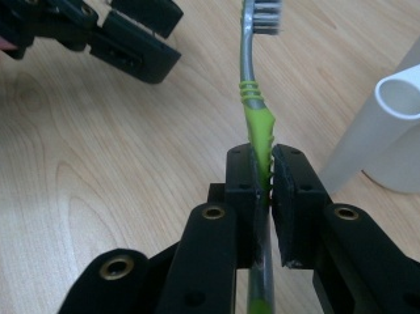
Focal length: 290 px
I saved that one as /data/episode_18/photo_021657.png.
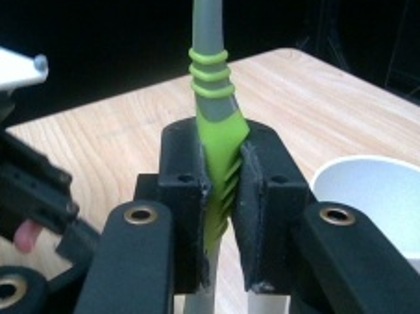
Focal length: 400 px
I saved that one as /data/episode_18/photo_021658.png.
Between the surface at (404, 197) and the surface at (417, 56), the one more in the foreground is the surface at (404, 197).
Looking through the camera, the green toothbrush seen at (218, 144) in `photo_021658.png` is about 9 centimetres away.
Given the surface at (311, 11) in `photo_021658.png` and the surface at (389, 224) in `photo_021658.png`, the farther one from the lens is the surface at (311, 11) in `photo_021658.png`.
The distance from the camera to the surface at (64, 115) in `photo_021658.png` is 48 centimetres.
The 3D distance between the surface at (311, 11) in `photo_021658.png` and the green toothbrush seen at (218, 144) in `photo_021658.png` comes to 126 centimetres.
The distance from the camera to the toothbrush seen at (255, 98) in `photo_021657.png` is 9 centimetres.
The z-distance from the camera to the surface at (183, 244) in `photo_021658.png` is 8 centimetres.
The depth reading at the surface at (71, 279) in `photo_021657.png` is 17 centimetres.
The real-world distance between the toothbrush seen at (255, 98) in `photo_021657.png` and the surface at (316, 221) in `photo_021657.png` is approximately 4 centimetres.
